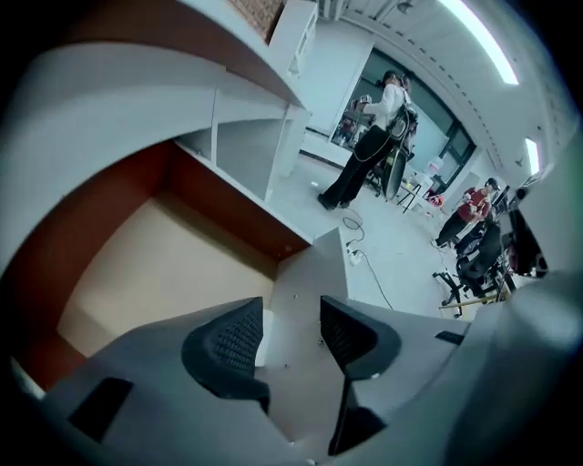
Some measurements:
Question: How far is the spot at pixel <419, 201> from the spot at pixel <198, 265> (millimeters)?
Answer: 3692 millimeters

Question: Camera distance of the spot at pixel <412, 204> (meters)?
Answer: 2.423 meters

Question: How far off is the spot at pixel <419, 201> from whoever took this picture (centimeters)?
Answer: 234.1 centimeters

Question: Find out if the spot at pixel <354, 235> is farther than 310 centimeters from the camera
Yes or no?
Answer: no

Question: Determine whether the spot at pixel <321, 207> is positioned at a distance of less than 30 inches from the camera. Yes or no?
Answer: no

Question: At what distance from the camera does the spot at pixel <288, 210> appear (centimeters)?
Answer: 134.2 centimeters

